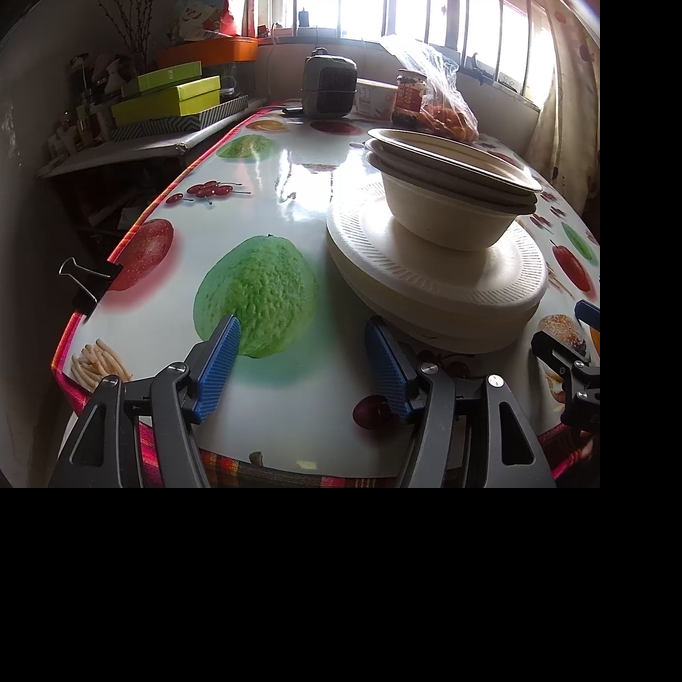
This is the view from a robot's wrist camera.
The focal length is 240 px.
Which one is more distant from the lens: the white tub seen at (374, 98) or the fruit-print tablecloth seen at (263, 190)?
The white tub.
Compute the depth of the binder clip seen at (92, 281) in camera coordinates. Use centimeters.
Roughly 14.0 centimeters.
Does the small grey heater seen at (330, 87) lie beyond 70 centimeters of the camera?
Nope.
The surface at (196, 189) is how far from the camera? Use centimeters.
Roughly 22.9 centimeters.
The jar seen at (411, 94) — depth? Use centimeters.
Roughly 41.0 centimeters.
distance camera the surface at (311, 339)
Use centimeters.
Roughly 11.9 centimeters.
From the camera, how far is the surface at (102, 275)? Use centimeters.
Roughly 14.3 centimeters.
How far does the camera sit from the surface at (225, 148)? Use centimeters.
Roughly 31.3 centimeters.
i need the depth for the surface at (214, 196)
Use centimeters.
Roughly 22.0 centimeters.
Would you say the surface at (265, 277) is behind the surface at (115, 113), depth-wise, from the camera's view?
Nope.
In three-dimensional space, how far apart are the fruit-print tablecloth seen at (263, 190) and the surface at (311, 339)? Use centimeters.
Roughly 15.3 centimeters.
